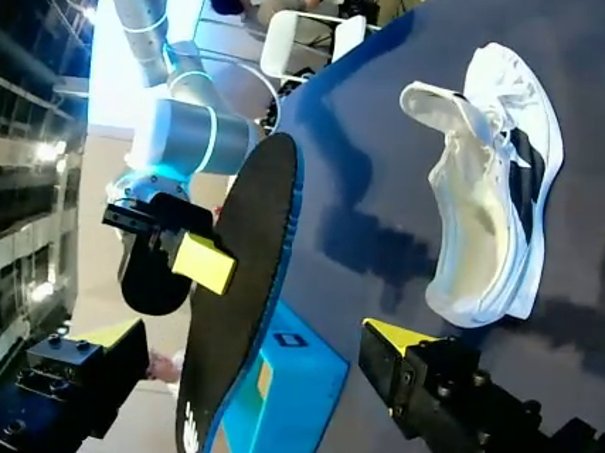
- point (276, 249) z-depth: 12.6 centimeters
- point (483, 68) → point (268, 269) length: 29.4 centimeters
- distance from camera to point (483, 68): 23.7 centimeters
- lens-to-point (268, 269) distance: 12.6 centimeters
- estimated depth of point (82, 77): 372.9 centimeters
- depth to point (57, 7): 235.6 centimeters
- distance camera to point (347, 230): 56.2 centimeters
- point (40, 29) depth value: 226.3 centimeters
